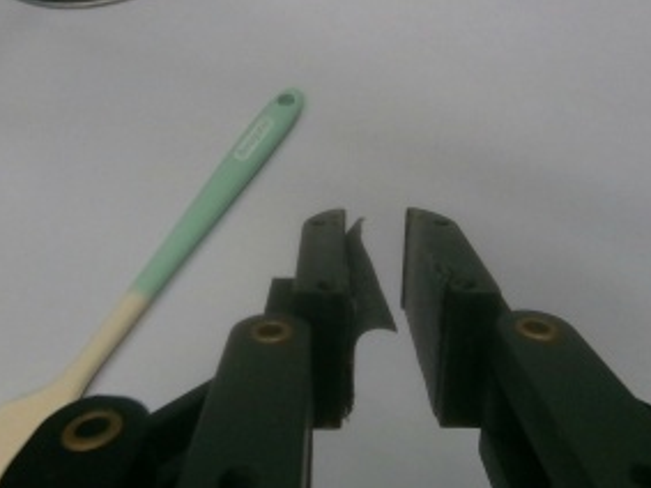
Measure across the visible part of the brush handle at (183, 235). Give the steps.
Actual size ~ 15.0 cm
Edge pixels: (63, 388), (298, 92)
Size in the image = sqrt((298 - 63)**2 + (388 - 92)**2) = 378 px
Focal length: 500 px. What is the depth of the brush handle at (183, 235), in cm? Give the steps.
Distance from the camera = focal length * actual size / size in the image = 500 * 15.0 / 378 = 19.8 cm
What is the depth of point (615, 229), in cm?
19.3
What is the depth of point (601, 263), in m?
0.186
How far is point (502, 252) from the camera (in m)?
0.191
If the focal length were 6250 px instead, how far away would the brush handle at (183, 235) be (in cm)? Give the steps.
Distance from the camera = focal length * actual size / size in the image = 6250 * 15.0 / 378 = 248.0 cm
